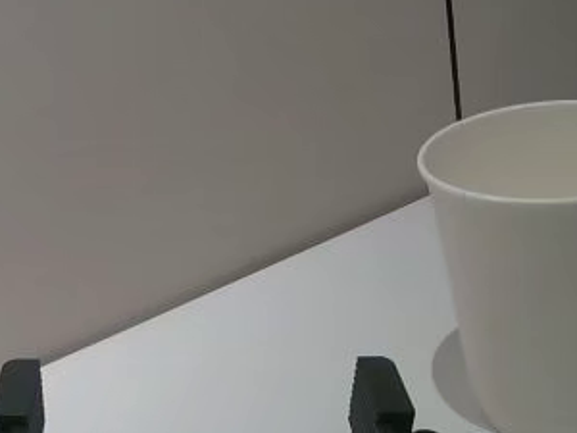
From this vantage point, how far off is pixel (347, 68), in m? I'd say 0.461 meters.
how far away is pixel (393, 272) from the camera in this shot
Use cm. 43.8 centimeters or so.
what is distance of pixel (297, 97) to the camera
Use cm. Roughly 44.8 centimeters.
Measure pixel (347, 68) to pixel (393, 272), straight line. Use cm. Close to 12.4 centimeters.
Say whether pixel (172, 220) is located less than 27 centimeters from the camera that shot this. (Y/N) N
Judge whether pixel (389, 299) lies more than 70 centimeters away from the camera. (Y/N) N
